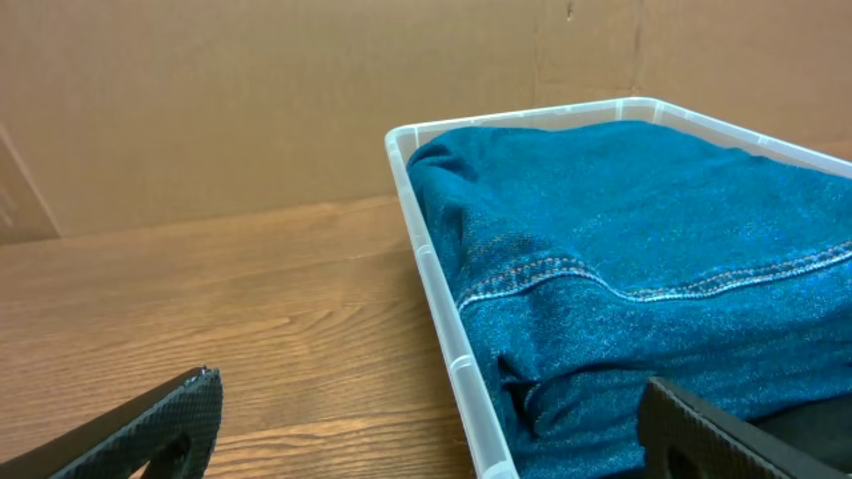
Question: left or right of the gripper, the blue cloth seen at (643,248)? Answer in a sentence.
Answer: With respect to the fingers, the blue cloth seen at (643,248) is located on the right.

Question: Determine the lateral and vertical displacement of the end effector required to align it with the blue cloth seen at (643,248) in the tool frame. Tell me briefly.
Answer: Move the gripper 0.113 m right and 0.031 m down.

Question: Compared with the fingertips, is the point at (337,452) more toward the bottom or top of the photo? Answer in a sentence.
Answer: The point at (337,452) is nearer the bottom of the photo than the fingertips.

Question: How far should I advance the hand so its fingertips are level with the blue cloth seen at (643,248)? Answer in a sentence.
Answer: In the gripper's forward direction, the gap from the tips to the blue cloth seen at (643,248) measures 0.131 m.

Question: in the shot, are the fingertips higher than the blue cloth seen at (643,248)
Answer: No.

